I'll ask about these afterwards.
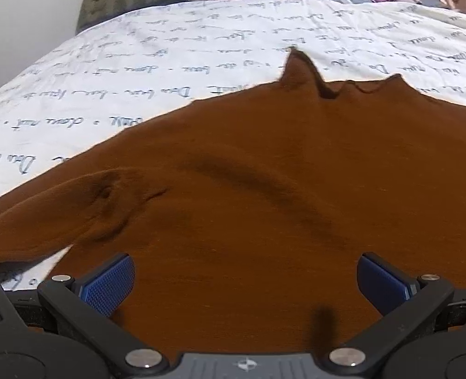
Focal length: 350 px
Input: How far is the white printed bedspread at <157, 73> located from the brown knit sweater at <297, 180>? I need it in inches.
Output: 11.1 inches
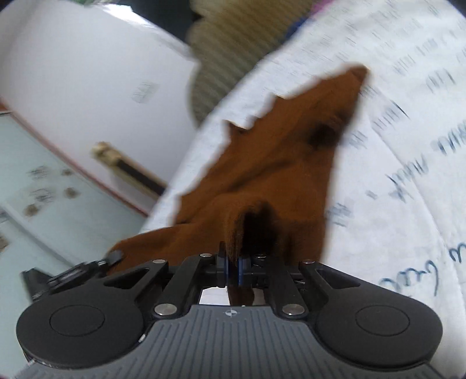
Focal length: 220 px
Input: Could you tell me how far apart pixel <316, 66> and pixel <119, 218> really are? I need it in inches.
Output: 56.8 inches
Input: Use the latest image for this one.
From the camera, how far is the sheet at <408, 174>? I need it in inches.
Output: 4.7 inches
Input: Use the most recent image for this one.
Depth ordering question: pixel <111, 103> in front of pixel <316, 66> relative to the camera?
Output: no
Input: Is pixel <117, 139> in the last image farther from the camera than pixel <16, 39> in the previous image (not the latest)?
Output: yes
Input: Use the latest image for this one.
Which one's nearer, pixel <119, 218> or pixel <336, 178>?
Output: pixel <336, 178>
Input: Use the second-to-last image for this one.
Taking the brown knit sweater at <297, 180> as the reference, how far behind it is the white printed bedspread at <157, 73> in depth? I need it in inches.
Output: 7.4 inches
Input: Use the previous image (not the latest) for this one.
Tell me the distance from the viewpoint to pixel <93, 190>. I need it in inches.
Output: 9.9 inches
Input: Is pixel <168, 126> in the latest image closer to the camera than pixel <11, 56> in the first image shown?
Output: no
